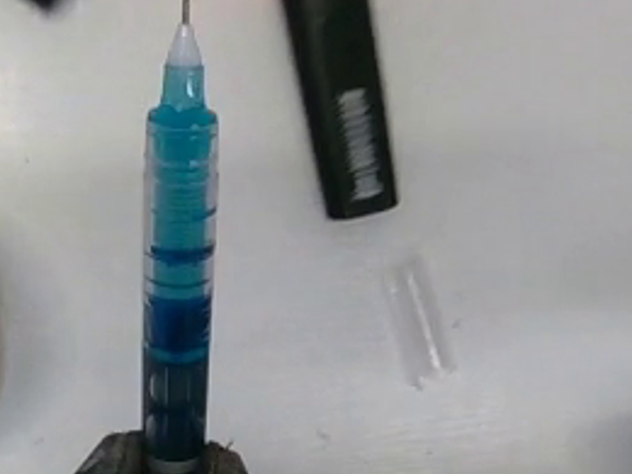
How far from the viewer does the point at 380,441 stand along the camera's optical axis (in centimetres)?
32.3

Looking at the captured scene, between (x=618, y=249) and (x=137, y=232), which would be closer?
(x=137, y=232)

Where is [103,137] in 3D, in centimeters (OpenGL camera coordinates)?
(-6.4, 3.0, -28.7)

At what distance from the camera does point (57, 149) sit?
0.283m

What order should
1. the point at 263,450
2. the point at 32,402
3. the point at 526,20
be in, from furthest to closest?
the point at 526,20 → the point at 263,450 → the point at 32,402

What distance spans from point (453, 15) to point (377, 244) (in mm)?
76

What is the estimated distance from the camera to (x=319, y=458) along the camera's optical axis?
31.7 centimetres

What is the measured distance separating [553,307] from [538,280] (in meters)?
0.011

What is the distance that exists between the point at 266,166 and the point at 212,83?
0.030 metres

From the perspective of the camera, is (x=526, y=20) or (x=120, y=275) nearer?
(x=120, y=275)

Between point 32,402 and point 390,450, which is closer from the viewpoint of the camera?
point 32,402

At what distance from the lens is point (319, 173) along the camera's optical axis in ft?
0.999

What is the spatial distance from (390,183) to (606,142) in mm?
85

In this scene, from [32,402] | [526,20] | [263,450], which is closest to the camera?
[32,402]

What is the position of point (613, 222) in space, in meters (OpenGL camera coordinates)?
(0.102, 0.004, -0.346)

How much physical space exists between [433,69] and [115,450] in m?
0.216

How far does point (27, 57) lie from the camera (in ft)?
0.915

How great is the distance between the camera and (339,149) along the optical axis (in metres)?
0.299

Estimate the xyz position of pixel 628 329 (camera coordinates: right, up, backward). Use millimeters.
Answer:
(110, -34, -351)

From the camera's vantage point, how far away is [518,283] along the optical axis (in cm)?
33.6

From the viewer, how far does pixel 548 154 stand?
13.23 inches

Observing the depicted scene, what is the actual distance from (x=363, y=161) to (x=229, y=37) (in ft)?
0.182

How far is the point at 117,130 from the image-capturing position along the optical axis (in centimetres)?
28.9
